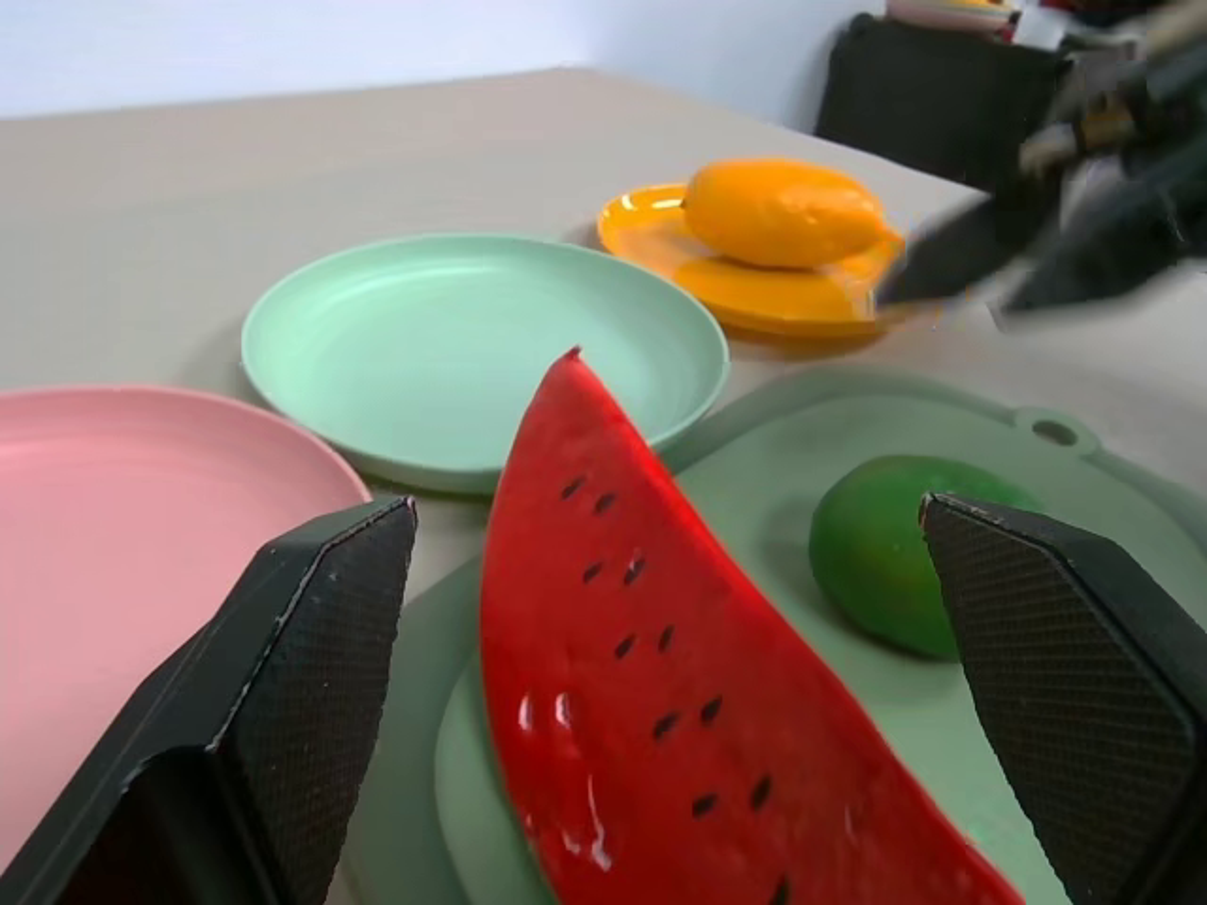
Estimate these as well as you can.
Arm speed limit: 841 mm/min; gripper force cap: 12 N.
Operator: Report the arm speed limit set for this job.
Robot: The arm speed limit is 841 mm/min.
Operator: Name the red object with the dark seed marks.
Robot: A toy watermelon slice
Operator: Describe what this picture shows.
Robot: A gripper is positioned around a fake piece of fruit on a table set with several colourful plates, with more fake fruit nearby and another robotic gripper blurred at the right.
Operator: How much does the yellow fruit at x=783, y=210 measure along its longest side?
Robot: Roughly 11.1 cm.
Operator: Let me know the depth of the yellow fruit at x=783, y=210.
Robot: Somewhere near 40.5 cm.
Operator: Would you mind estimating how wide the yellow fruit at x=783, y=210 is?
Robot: Looks like 6.0 cm.
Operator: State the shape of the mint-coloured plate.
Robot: The mint-coloured plate is round.
